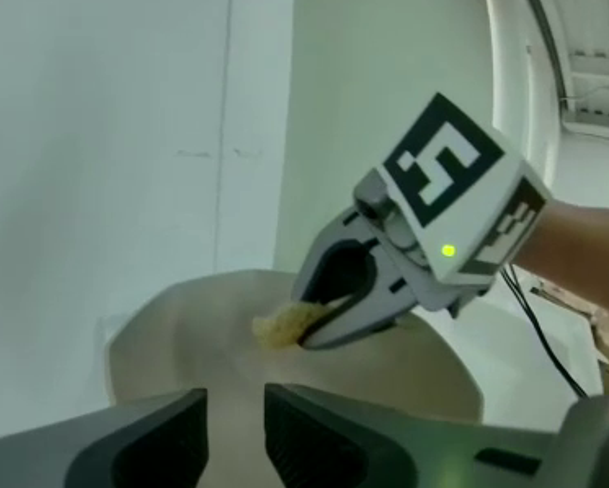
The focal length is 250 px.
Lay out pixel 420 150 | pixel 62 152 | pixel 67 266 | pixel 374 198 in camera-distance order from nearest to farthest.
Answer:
1. pixel 420 150
2. pixel 374 198
3. pixel 62 152
4. pixel 67 266

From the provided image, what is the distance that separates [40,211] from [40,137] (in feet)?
0.28

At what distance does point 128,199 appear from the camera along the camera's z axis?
0.24m

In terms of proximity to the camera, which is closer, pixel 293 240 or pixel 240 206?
pixel 240 206

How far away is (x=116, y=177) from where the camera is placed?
0.22 metres

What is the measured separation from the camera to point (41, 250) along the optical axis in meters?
0.18

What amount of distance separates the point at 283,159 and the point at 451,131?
0.862ft

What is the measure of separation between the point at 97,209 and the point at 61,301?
0.427ft

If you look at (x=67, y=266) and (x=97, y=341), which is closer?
(x=67, y=266)

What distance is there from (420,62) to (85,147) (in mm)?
536

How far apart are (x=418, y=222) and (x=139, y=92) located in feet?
0.99

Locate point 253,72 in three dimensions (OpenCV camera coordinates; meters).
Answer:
(-0.055, -0.228, 0.289)

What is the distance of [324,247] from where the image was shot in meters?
0.21

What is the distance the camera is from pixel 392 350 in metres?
0.26

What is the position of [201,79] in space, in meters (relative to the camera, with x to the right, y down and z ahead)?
(-0.113, -0.205, 0.254)

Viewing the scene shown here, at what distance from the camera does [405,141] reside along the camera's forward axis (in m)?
0.14

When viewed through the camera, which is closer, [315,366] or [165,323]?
[165,323]

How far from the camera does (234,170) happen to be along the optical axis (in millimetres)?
309

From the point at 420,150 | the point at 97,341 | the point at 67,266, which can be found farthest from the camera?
the point at 97,341

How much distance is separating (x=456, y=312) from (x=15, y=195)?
427 mm

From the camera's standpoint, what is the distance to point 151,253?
268 millimetres

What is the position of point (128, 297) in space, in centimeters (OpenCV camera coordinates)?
(-22.5, 6.9, 25.9)

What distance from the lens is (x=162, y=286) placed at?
11.24 inches
